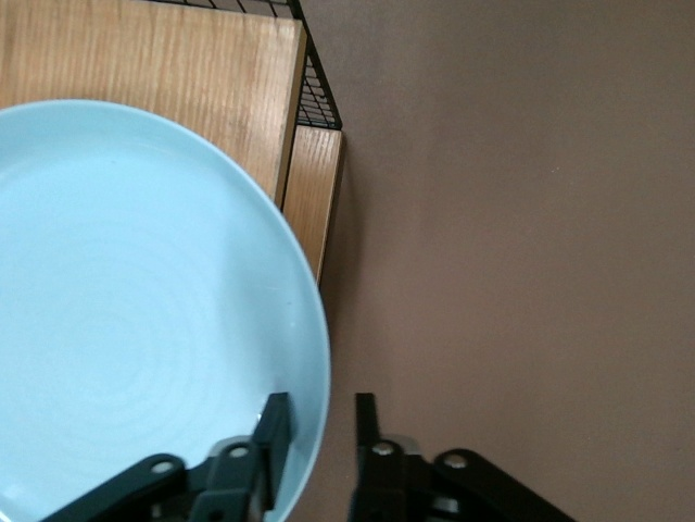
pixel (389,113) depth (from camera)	313 millimeters
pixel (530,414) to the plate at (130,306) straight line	284 millimeters
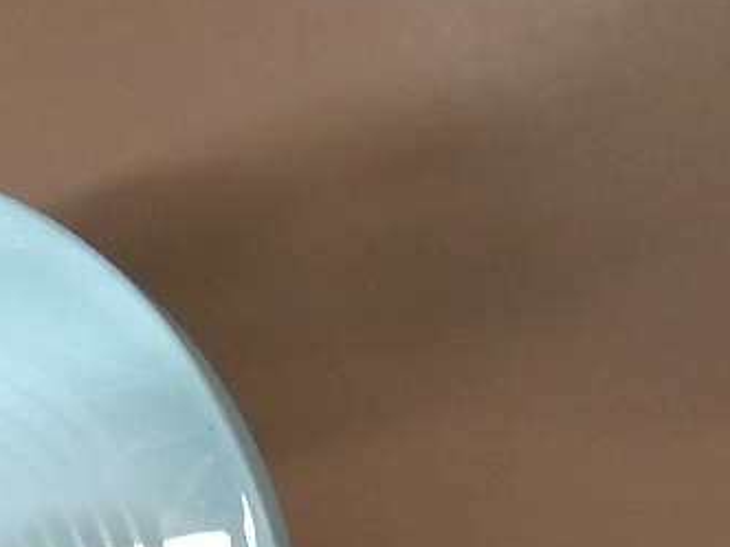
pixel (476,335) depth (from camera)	403 millimeters
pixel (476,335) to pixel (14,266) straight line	261 millimeters
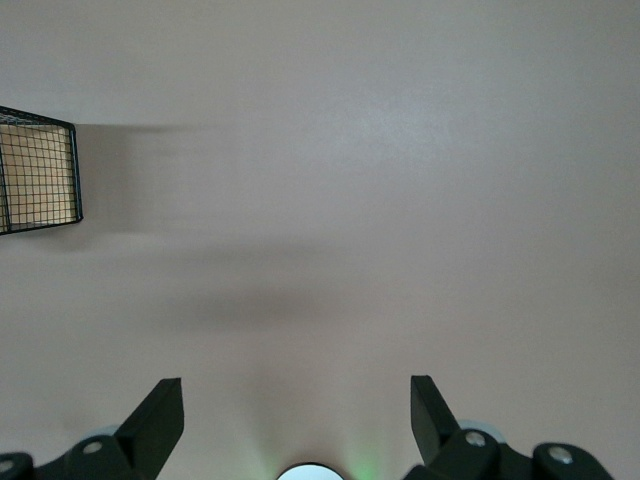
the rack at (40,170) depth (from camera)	552 millimeters
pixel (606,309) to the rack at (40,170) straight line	912 millimeters
